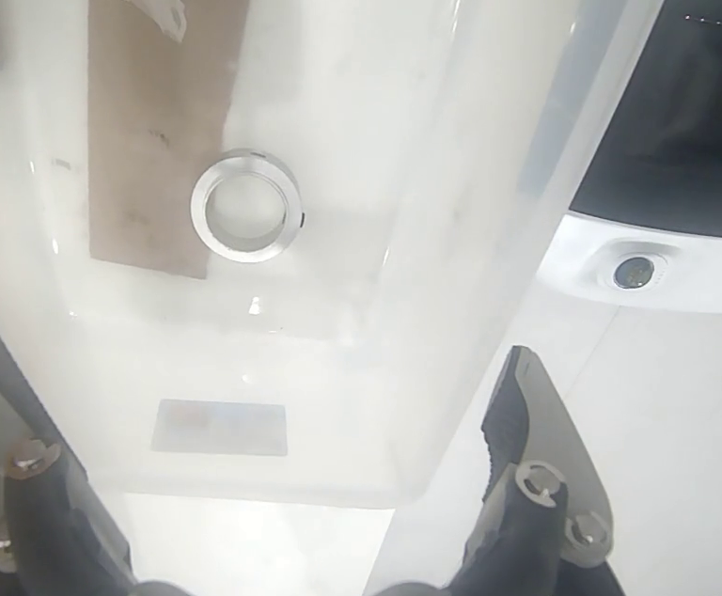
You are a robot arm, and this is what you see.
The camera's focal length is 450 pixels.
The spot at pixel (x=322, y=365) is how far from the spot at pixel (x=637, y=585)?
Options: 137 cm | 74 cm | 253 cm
253 cm
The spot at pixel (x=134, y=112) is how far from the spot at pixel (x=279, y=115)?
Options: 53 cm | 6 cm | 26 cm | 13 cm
6 cm
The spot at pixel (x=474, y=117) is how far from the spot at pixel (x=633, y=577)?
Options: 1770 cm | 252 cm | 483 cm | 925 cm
252 cm
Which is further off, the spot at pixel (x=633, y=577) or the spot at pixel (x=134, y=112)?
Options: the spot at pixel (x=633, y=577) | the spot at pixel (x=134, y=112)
the spot at pixel (x=633, y=577)
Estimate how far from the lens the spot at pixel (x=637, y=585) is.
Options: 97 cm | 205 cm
205 cm
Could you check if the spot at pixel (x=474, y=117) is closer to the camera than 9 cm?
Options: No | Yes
No
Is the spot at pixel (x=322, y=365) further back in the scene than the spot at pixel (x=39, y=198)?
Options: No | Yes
Yes
